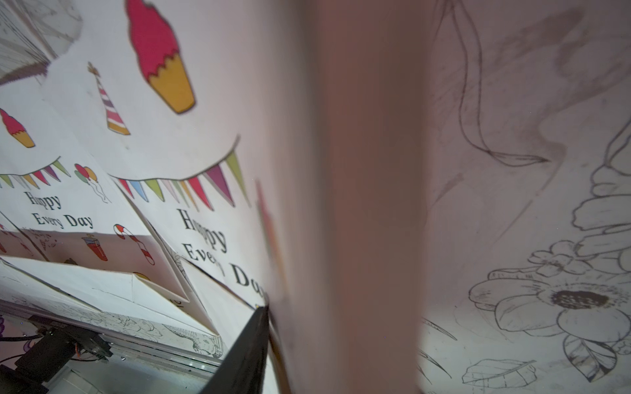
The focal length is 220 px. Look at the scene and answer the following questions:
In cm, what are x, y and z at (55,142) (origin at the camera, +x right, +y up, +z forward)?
(-18.2, 3.6, 15.0)

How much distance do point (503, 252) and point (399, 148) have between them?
0.078 meters

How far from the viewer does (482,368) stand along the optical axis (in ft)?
0.566

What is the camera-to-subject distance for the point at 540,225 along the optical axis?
108 millimetres

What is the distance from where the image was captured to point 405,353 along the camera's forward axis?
0.186m

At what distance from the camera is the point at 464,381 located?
0.610 ft

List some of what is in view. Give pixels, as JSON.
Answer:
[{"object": "wide blurred brownish band", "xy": [365, 204]}]

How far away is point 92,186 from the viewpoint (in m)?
0.169

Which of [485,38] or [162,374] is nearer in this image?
[485,38]

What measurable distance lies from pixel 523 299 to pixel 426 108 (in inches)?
4.78

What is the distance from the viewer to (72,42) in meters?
0.114

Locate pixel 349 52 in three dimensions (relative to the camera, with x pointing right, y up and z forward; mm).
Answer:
(13, 54, 89)

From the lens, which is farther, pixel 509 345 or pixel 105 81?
pixel 509 345

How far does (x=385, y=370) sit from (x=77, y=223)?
289 millimetres

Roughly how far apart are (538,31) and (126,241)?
29.3 centimetres

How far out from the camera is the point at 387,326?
0.557 ft

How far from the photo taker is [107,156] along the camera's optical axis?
5.53 inches

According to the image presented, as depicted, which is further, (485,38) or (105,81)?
(105,81)
